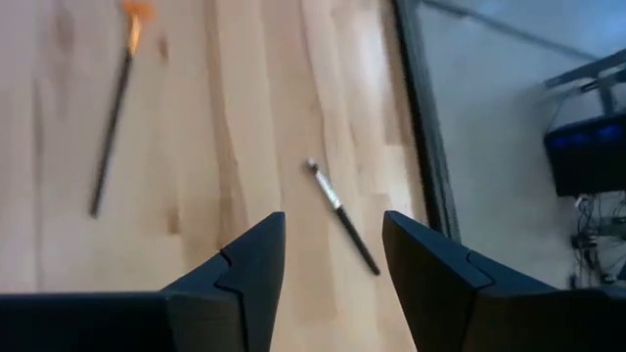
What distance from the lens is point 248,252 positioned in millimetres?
74

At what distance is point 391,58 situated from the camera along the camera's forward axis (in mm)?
397

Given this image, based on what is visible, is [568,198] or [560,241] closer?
[560,241]

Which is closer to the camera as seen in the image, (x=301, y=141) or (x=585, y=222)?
(x=301, y=141)

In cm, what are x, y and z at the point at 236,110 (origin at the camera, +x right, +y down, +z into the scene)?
(-6.7, -5.6, 28.6)

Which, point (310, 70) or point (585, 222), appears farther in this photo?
point (585, 222)

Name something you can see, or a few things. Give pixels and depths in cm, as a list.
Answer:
- dark brush (341, 217): 31.6 cm

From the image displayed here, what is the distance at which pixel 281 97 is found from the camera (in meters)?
0.310

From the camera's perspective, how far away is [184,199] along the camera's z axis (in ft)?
0.826

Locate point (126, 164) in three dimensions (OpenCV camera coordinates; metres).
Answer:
(-0.138, -0.006, 0.236)

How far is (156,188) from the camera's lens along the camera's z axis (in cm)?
24.3

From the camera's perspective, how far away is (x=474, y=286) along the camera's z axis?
0.061 m

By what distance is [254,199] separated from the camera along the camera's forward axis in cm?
27.9

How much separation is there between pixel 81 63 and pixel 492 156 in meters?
2.116

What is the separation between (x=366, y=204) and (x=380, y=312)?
10.9 centimetres

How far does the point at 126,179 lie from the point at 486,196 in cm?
195.9

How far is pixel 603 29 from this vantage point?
124.82 inches

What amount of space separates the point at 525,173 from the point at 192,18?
2339 millimetres
